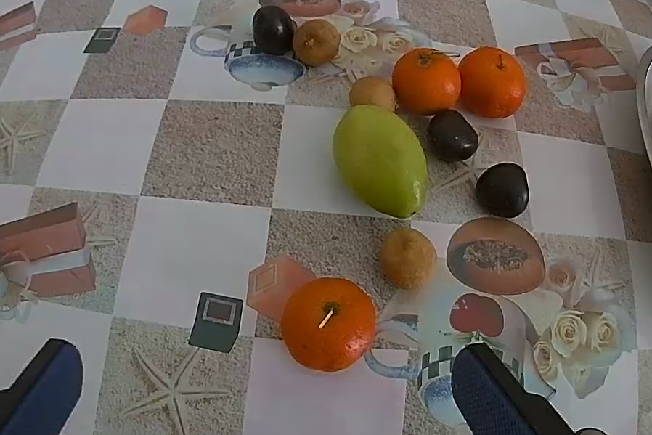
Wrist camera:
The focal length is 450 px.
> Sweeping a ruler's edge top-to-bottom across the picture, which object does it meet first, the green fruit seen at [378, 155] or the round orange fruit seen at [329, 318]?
The green fruit
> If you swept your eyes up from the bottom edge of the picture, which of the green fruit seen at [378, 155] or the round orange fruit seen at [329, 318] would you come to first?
The round orange fruit
